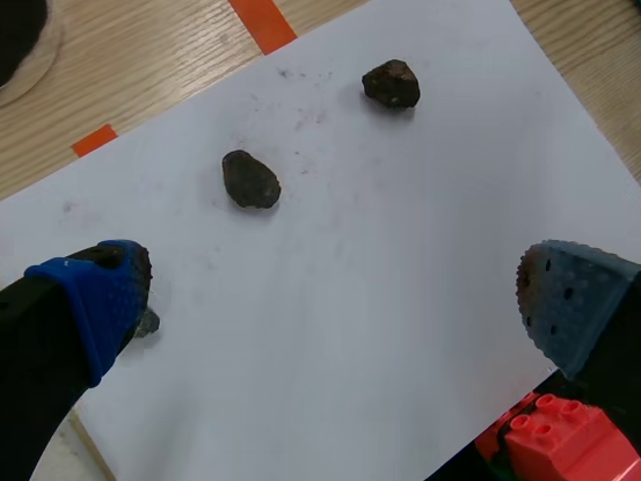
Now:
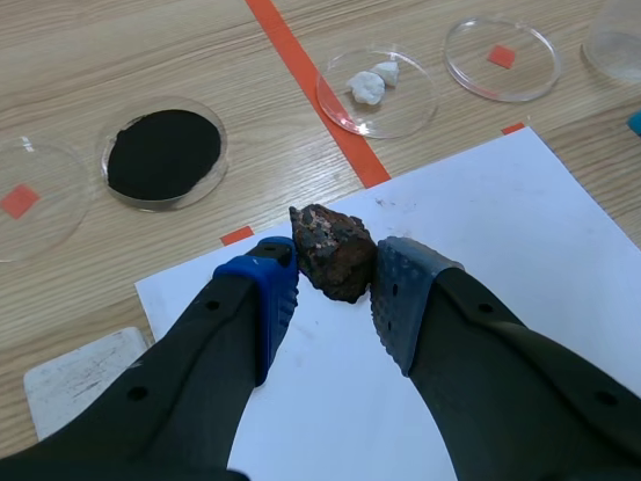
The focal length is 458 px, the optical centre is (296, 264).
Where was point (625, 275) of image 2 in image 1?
[571, 146]
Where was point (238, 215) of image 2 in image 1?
[91, 108]
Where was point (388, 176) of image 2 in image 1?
[294, 34]
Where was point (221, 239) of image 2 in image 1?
[73, 148]
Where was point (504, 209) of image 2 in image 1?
[440, 71]
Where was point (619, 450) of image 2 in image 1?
on the gripper
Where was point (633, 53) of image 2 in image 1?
out of view
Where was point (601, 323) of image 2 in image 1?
[543, 208]
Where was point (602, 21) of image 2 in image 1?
out of view
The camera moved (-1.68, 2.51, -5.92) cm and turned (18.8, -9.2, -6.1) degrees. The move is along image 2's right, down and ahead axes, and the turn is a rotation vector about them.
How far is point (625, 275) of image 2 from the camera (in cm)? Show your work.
In image 1: (571, 146)
Lens distortion: small
Without the rotation = (571, 146) rotated by (-18.8, 9.2, 6.1) degrees = (680, 331)
Shift in y = 331 − 275 = 56 px
Pixels from centre = 331 − 264 = 67 px
Depth = (focal length × move down − pixels from centre × move ahead) / shift = (458 × 2.51 − 67 × (-5.92)) / 56 = (1149.58 − (-396.64)) / 56 = 1546.22 / 56 = 27.6 cm
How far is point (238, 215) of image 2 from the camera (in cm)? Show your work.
In image 1: (91, 108)
Lens distortion: small
Without the rotation = (91, 108) rotated by (-18.8, 9.2, 6.1) degrees = (191, 253)
Shift in x = 191 − 238 = -47 px
Pixels from centre = 191 − 296 = -105 px
Depth = (focal length × move right − pixels from centre × move ahead) / shift = (458 × (-1.68) − (-105) × (-5.92)) / (-47) = (-769.44 − 621.6) / (-47) = -1391.04 / (-47) = 29.6 cm
